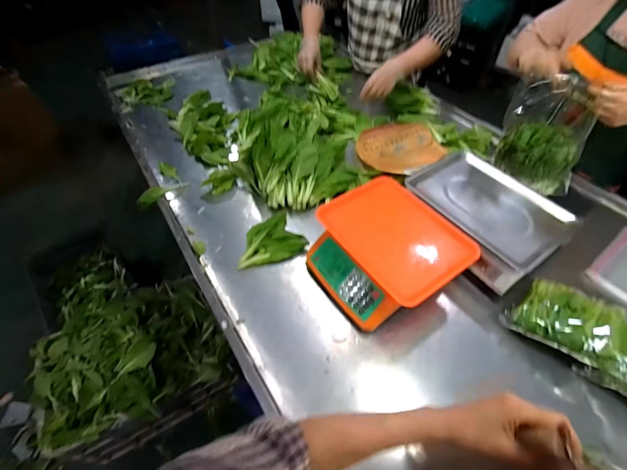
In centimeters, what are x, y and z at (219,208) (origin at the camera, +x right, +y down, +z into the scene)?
(-26.7, -7.6, 92.2)

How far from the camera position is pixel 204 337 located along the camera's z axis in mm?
1181

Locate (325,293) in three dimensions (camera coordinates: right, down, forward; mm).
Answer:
(27, 133, 736)

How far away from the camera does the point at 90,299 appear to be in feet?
4.699

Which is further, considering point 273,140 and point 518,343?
point 273,140

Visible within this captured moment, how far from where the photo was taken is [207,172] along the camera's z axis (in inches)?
39.62

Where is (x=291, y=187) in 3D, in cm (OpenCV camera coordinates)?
(-5.9, -13.1, 88.8)

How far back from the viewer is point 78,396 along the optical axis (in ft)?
3.462

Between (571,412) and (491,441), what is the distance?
511 mm

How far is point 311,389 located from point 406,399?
17.6cm

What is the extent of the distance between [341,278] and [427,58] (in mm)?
879

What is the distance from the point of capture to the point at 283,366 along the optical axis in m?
0.628

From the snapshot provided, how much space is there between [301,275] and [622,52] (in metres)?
0.945

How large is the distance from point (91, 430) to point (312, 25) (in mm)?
1558

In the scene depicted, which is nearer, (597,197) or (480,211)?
(480,211)

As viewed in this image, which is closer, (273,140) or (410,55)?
(273,140)

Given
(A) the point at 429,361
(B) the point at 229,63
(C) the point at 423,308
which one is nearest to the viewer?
(A) the point at 429,361

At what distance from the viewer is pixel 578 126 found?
2.428 feet

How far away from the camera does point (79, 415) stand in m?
1.023

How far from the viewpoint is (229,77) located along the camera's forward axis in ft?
4.570

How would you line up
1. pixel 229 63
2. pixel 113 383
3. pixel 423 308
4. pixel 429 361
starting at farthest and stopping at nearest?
pixel 229 63 → pixel 113 383 → pixel 423 308 → pixel 429 361

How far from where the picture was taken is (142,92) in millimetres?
1293

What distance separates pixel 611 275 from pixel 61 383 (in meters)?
1.649
